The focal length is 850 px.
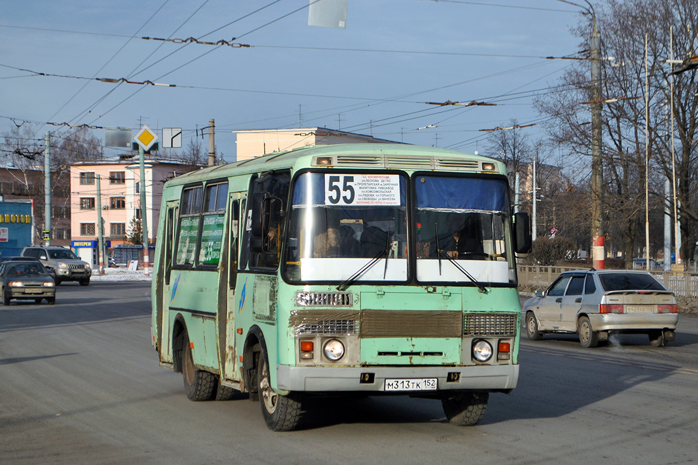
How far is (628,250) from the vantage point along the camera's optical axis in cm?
5025

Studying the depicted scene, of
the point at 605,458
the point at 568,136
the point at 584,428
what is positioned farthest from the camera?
the point at 568,136

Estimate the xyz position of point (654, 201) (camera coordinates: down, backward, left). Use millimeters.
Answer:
(-1606, -43469, -15615)

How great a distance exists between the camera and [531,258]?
46.9 metres

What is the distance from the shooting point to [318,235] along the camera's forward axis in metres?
7.50

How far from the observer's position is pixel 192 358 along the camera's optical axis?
10.2 meters

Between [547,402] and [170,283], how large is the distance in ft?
16.3

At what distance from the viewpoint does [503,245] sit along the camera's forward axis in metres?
7.98

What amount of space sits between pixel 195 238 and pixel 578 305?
9.60 m

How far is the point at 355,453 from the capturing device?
7.11 meters

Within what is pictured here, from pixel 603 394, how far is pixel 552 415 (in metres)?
1.90

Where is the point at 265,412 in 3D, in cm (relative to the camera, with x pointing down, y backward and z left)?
(172, -812, 79)

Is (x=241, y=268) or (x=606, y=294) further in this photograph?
(x=606, y=294)

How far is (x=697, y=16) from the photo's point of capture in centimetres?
4138

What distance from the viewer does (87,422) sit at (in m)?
8.90

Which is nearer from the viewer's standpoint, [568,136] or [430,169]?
[430,169]

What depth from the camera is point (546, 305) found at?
18406 millimetres

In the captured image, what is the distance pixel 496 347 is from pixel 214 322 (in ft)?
10.7

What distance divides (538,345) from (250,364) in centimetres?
1040

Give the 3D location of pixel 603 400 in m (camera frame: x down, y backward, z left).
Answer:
(2.01, -10.20, -3.06)

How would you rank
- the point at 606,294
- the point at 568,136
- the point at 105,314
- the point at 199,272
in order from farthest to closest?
the point at 568,136 → the point at 105,314 → the point at 606,294 → the point at 199,272

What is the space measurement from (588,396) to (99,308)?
69.6 ft

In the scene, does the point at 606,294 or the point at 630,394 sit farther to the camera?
the point at 606,294
